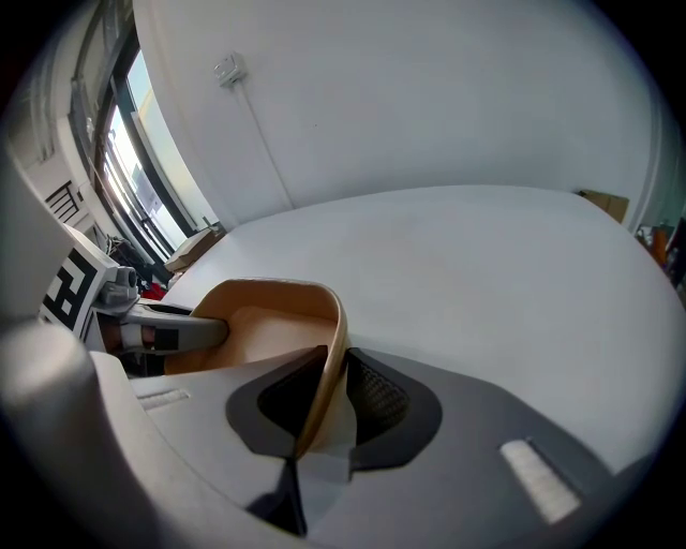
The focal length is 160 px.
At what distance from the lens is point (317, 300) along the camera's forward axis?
5.22 inches

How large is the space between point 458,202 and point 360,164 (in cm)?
26.8

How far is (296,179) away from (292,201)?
0.076 meters

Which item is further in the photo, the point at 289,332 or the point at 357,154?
the point at 357,154

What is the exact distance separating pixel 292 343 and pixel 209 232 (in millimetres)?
693

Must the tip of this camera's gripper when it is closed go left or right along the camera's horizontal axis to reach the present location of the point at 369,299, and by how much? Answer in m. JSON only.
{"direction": "right", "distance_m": 0.036}

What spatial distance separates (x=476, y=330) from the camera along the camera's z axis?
11.1cm

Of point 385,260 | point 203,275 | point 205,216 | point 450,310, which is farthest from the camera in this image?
point 205,216

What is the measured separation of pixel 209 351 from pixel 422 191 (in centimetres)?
46.1

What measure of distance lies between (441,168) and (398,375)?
19.13 inches

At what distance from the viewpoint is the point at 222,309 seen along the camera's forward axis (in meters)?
0.154

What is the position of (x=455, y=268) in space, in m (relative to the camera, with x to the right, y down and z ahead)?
(0.128, -0.003, 0.162)

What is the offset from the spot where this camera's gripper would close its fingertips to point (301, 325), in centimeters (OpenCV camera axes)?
(-3.0, -0.3, 3.7)

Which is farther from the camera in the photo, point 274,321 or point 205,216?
point 205,216

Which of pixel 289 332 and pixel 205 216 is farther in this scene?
pixel 205 216

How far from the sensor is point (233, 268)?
1.073 feet

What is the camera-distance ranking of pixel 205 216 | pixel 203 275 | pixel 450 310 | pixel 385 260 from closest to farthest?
pixel 450 310, pixel 385 260, pixel 203 275, pixel 205 216

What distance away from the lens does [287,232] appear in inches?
14.40

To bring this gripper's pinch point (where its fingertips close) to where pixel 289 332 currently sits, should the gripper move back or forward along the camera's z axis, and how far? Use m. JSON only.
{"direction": "forward", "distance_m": 0.036}

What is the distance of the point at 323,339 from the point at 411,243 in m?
0.167

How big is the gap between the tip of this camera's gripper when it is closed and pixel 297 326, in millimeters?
50

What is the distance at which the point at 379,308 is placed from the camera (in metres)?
0.159

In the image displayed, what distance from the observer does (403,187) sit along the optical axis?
1.335ft

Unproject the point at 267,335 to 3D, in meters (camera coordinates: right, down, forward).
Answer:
(-0.073, 0.063, 0.146)

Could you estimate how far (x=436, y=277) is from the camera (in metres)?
0.162

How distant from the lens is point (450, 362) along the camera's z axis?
103 millimetres

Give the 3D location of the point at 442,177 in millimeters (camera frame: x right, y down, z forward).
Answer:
(271, -254, 362)
